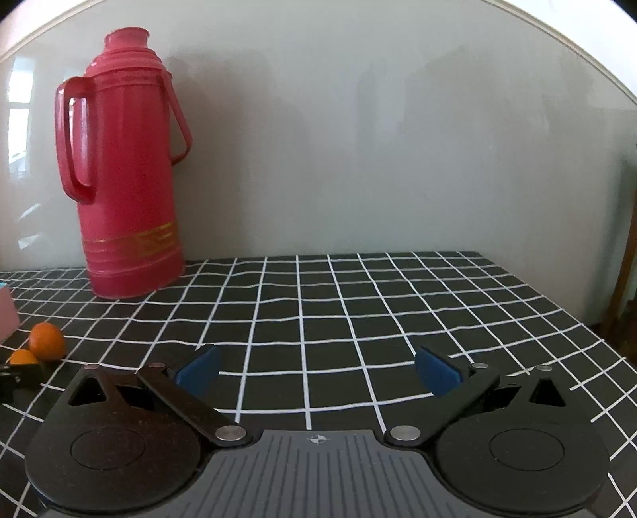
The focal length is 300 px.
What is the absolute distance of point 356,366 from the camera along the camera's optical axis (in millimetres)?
227

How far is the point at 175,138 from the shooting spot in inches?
14.12

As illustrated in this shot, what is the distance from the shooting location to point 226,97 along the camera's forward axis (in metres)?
0.38

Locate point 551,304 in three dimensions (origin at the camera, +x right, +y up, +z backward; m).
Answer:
(0.309, -0.039, -0.306)

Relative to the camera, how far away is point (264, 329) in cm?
27.6

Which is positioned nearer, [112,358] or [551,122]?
[112,358]

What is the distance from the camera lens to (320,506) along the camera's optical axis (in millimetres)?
37

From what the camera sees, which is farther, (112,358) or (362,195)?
(362,195)

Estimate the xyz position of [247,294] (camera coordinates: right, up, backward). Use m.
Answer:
(-0.084, -0.022, -0.340)

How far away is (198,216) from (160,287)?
14.1 cm

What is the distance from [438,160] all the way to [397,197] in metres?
0.10

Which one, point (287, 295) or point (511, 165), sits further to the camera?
point (511, 165)

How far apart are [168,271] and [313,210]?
0.770 ft

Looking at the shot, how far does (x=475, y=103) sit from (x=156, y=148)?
513 millimetres

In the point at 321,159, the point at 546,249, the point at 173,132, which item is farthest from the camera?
the point at 546,249

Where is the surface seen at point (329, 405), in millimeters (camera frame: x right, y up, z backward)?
(6, -89, -189)

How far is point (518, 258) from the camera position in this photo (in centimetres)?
53.2

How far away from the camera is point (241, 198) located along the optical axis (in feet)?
1.43

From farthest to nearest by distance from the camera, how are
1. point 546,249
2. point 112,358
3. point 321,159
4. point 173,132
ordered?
1. point 546,249
2. point 321,159
3. point 173,132
4. point 112,358

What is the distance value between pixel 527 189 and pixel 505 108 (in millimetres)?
169

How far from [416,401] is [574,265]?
724mm

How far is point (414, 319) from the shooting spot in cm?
29.3

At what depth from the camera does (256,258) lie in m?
0.44
